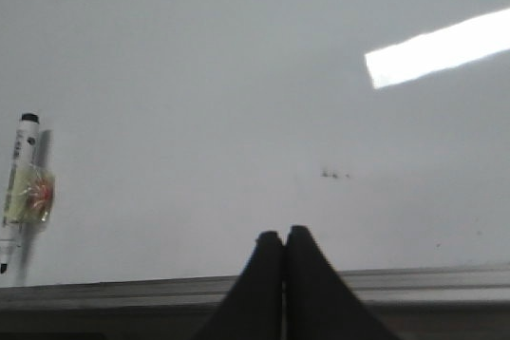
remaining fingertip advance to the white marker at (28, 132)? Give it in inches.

about 11.1 in

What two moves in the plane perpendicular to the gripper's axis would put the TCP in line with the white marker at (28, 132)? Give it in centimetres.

left 21.8 cm / down 6.6 cm

